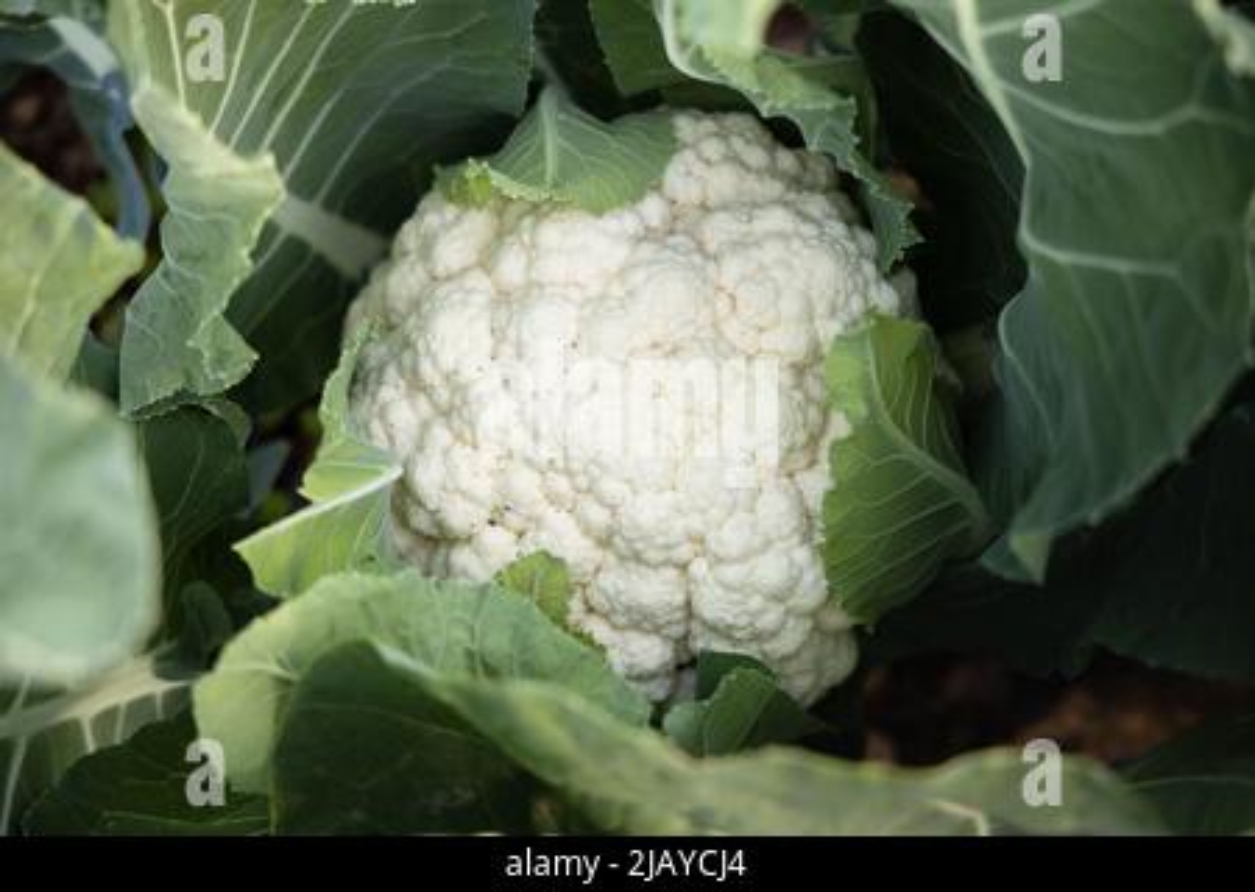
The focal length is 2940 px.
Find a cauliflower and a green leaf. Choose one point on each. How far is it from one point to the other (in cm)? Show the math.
Cauliflower: pixel (623, 308), depth: about 88.9 cm
Green leaf: pixel (771, 779), depth: about 75.1 cm
Difference across the image: about 13.2 cm
Depth difference = 88.9 - 75.1 = 13.8 cm
Total distance = sqrt(difference across the image^2 + depth difference^2) = sqrt(13.2^2 + 13.8^2) = 19.1 cm
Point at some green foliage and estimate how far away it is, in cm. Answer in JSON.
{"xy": [570, 160], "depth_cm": 89.4}
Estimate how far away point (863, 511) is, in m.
0.872
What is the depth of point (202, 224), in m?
0.836
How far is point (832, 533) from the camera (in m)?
0.874
